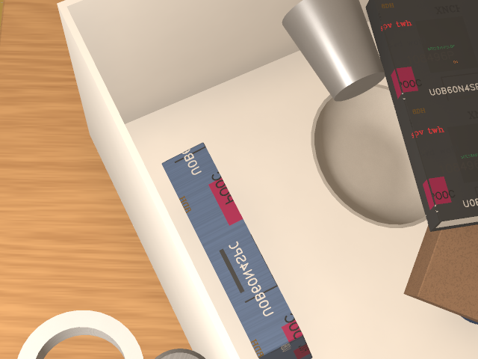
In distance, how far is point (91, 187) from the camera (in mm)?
1022

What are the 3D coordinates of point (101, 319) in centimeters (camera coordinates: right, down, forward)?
(-11.3, 11.5, 94.9)

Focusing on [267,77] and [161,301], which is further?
[267,77]

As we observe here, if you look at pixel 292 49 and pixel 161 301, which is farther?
pixel 292 49

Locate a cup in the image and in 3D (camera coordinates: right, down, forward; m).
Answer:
[336, 45], at (0.077, -0.105, 0.910)

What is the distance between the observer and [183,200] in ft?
2.995

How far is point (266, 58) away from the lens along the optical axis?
3.474 feet

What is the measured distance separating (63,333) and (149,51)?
0.241 metres

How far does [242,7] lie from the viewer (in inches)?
37.71

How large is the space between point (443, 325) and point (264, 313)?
0.183m

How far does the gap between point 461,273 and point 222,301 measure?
20.4 cm

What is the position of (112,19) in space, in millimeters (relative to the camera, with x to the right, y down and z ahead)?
(-97, -122, 883)

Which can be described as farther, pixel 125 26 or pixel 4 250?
pixel 4 250

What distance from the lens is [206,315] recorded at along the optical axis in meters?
0.763

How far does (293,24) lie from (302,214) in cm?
17.6

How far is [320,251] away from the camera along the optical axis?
997 mm

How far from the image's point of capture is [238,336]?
0.966 metres

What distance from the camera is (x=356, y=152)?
0.960 meters
